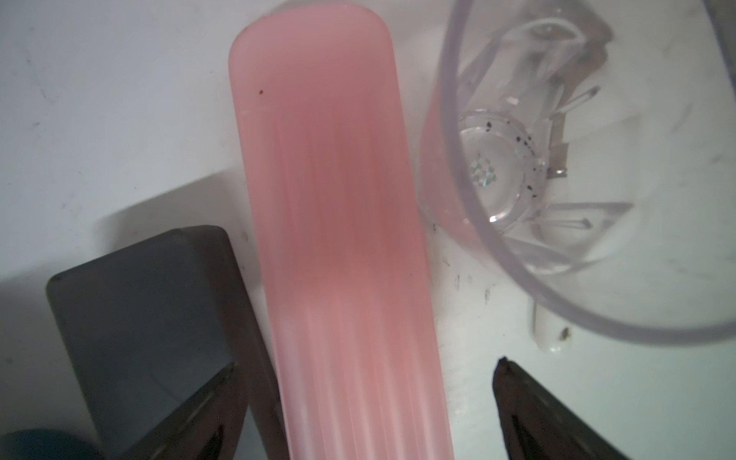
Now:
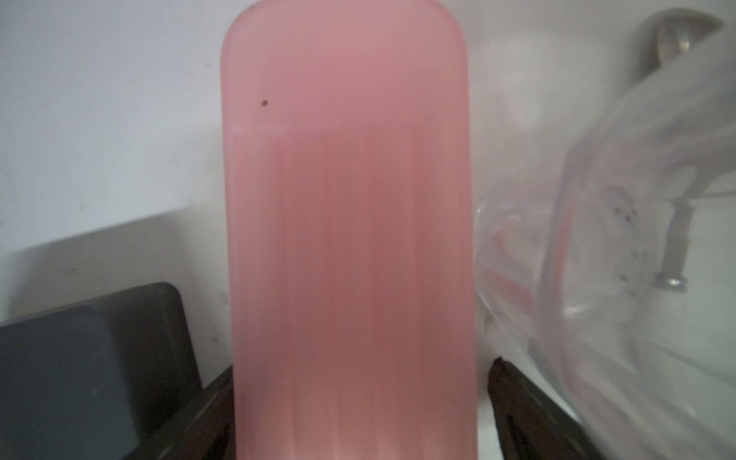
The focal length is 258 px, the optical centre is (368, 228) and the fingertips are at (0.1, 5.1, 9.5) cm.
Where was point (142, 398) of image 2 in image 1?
[217, 293]
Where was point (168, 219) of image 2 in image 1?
[212, 180]
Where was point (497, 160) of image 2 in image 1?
[424, 115]
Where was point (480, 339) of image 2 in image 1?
[427, 239]
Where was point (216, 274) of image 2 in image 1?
[248, 217]
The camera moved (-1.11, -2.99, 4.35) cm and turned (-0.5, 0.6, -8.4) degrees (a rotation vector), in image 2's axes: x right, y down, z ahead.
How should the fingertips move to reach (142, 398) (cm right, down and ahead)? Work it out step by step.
Match in image 1: (217, 293)
Lens distortion: small
With the camera's turn undone = (217, 293) rotated by (0.5, -0.6, 8.4) degrees = (206, 268)
Disparity in y = 268 - 398 = -130 px
Pixels from centre = 268 - 228 = 40 px
Depth = (focal length * move down - pixels from centre * move ahead) / disparity = (258 * (-2.99) - 40 * 4.35) / (-130) = (-771.42 - 174) / (-130) = -945.42 / (-130) = 7.3 cm
Right of the camera: about -6.4 cm
Down from the camera: about 4.5 cm
Offset = (right, down, depth) - fingertips = (-6.4, 4.5, 7.3) - (0.1, 5.1, 9.5) = (-6.5, -0.6, -2.2) cm
Between the fingers? no
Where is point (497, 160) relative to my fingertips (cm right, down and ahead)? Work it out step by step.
Match in image 1: (424, 115)
Lens distortion: small
With the camera's turn undone = (424, 115) rotated by (0.5, -0.6, 8.4) degrees = (437, 122)
Disparity in x = 437 - 497 = -60 px
Pixels from centre = 437 - 368 = 69 px
Depth = (focal length * move right - pixels from centre * move ahead) / disparity = (258 * (-1.11) - 69 * 4.35) / (-60) = (-286.38 - 300.15) / (-60) = -586.53 / (-60) = 9.8 cm
Right of the camera: about 4.9 cm
Down from the camera: about -2.4 cm
Offset = (right, down, depth) - fingertips = (4.9, -2.4, 9.8) - (0.1, 5.1, 9.5) = (4.8, -7.5, 0.3) cm
Between the fingers? no
